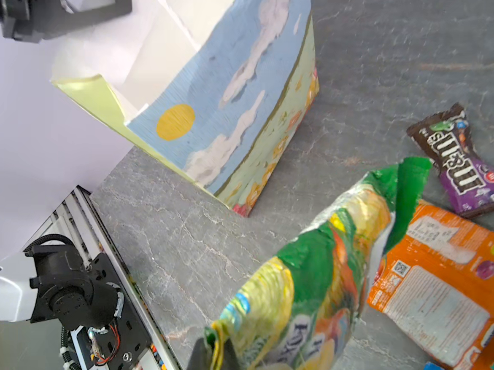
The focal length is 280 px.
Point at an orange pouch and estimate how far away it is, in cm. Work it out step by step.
Pixel: (455, 279)
Edge pixels: (411, 337), (488, 230)
Size in pixels = √((488 - 411)² + (337 - 230)²) = 132 px
Real size ≈ 11.7 cm
Distance from the camera = focal length × real size / size in pixels = 280 × 11.7 / 132 = 24.8 cm
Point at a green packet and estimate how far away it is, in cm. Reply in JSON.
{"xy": [289, 318], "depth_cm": 9.6}
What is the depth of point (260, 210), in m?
0.416
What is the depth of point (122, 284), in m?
0.474
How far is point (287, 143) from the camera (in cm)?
42.5
